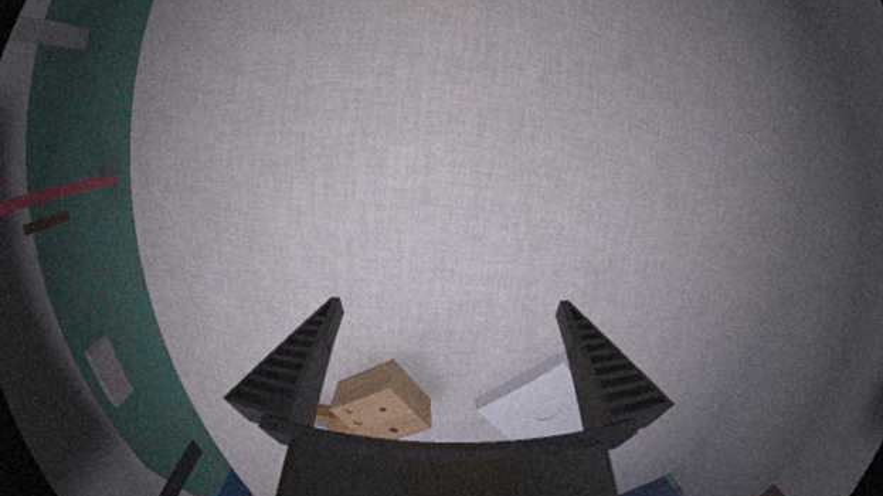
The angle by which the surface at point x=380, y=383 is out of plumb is 1°.
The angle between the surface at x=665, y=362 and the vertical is 90°.
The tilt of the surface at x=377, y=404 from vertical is 88°.
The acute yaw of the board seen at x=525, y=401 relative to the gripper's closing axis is 56°.
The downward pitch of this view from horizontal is 71°.
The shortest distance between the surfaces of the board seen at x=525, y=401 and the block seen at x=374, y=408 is 5.2 centimeters.
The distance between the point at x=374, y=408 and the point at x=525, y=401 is 17.0 centimeters.
